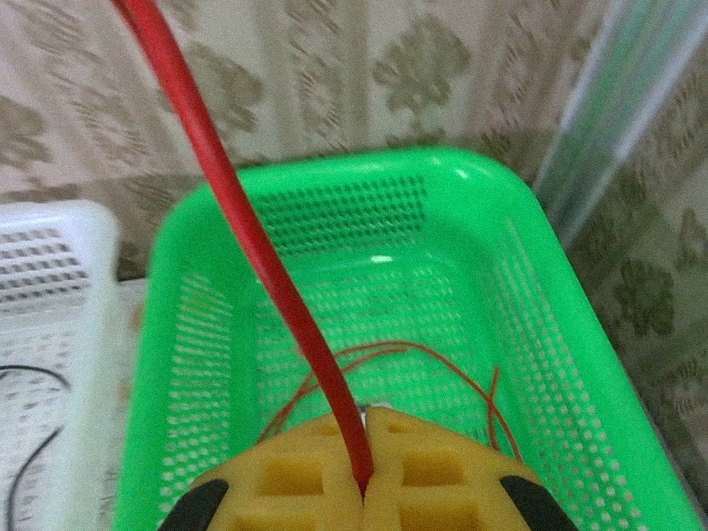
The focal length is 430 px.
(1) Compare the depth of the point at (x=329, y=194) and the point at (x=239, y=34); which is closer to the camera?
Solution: point at (x=239, y=34)
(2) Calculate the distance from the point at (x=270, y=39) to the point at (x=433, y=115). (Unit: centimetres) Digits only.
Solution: 13.1
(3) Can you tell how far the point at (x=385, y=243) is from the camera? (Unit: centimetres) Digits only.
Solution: 38.3
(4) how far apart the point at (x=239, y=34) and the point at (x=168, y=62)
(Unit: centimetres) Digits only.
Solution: 24.3
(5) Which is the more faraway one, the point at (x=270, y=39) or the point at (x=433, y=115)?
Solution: point at (x=433, y=115)
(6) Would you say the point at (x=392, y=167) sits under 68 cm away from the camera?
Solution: yes
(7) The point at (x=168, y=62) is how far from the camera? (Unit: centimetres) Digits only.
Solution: 4.4
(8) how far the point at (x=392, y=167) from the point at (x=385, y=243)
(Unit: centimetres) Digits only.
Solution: 7.7
